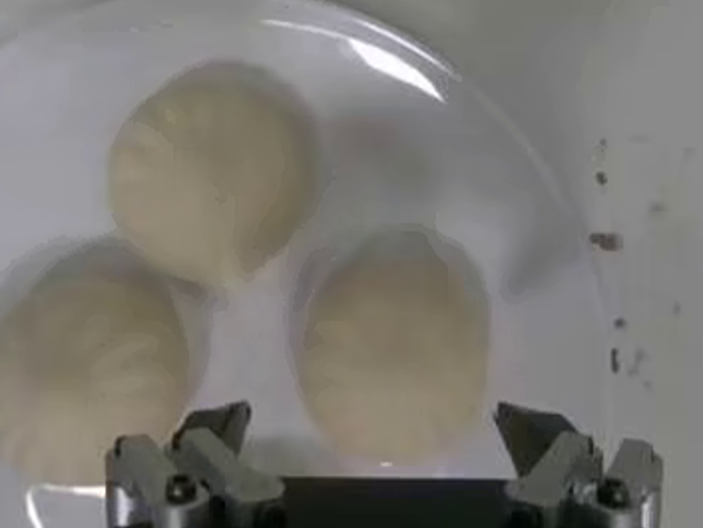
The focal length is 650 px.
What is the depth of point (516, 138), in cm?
28.2
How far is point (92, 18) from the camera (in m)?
0.26
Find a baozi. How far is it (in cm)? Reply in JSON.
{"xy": [393, 341], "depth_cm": 26.0}
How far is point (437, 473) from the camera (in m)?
0.27
